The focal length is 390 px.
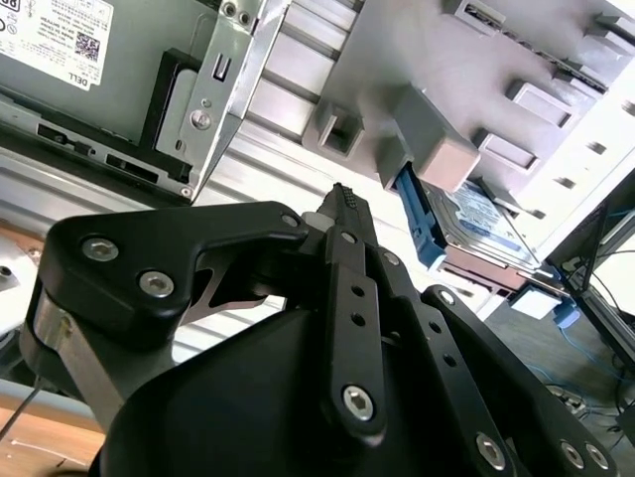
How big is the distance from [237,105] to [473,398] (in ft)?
1.03

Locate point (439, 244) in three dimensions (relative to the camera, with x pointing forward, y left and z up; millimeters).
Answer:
(245, -77, -5)

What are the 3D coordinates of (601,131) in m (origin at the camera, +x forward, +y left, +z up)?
(0.356, -0.262, 0.096)

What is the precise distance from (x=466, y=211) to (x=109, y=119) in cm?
24.3

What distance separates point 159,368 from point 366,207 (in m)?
0.10

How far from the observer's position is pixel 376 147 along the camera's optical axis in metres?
0.36

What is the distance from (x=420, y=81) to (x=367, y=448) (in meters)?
0.33

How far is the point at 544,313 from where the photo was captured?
10.38 inches

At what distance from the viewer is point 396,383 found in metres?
0.08

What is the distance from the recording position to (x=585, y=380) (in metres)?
1.80

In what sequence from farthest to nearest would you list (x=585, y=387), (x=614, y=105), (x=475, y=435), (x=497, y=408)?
(x=585, y=387), (x=614, y=105), (x=497, y=408), (x=475, y=435)

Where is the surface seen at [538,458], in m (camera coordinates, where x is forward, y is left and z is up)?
(0.077, -0.044, -0.044)

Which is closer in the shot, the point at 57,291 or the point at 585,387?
the point at 57,291

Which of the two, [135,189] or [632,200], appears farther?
[632,200]

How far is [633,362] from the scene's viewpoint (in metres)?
0.98

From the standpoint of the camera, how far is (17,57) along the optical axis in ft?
0.60

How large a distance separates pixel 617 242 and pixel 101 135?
1506 mm

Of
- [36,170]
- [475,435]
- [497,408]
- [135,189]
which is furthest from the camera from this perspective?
[36,170]

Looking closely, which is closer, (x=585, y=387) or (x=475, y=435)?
(x=475, y=435)

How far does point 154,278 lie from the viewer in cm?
7.4

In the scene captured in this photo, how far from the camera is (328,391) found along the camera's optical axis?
0.06 m

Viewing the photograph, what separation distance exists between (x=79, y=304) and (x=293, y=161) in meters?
0.32

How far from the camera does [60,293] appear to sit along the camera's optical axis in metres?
0.07
